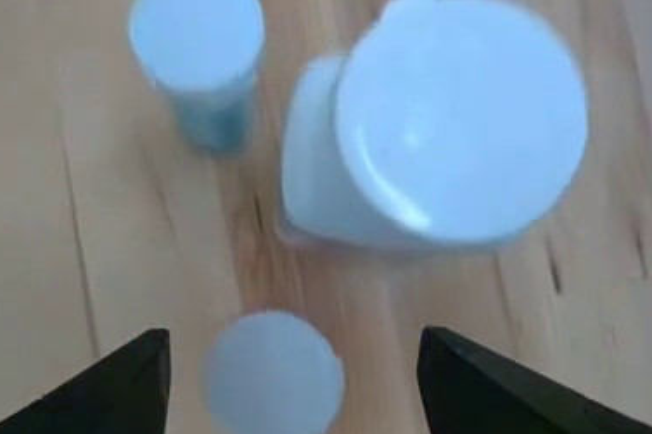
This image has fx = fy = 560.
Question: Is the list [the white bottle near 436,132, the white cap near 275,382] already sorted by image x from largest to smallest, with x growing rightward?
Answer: yes

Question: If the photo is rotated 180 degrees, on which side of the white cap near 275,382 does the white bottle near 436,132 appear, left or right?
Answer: left

